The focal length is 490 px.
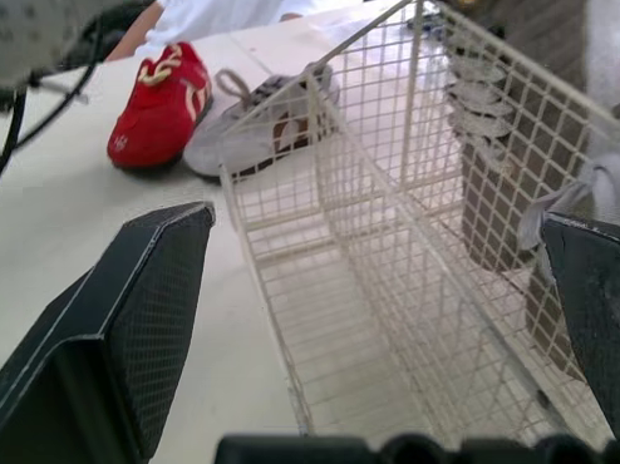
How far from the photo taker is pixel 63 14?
0.22 m

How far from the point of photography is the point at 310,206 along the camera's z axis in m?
0.41

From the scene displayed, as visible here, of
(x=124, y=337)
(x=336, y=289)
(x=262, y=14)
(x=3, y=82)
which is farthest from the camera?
(x=262, y=14)

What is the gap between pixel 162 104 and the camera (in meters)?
0.46

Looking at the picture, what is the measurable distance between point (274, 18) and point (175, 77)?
1.491ft

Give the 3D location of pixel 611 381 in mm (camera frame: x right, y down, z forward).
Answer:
(47, 24, 74)

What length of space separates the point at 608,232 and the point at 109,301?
0.07 metres

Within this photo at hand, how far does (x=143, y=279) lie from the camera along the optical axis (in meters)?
0.07

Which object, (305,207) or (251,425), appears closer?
(251,425)

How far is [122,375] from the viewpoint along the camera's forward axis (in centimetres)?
6.4

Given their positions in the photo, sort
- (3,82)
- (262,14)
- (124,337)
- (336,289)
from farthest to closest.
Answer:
(262,14) > (336,289) > (3,82) > (124,337)

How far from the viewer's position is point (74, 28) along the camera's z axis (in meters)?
0.23

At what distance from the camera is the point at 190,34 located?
87.2 cm

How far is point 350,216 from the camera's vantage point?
38.4 centimetres

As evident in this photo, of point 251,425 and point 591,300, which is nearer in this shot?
point 591,300

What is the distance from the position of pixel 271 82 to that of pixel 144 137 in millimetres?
124

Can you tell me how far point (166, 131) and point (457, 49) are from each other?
1.006 feet

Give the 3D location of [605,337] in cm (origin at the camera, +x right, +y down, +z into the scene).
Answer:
(4.7, 1.7, 7.6)

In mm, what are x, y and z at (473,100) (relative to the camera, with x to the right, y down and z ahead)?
(76, -61, 221)

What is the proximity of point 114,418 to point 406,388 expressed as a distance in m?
0.23

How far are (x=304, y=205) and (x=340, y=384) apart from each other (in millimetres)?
166

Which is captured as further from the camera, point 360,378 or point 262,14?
point 262,14

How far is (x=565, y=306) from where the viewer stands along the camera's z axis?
0.294 ft
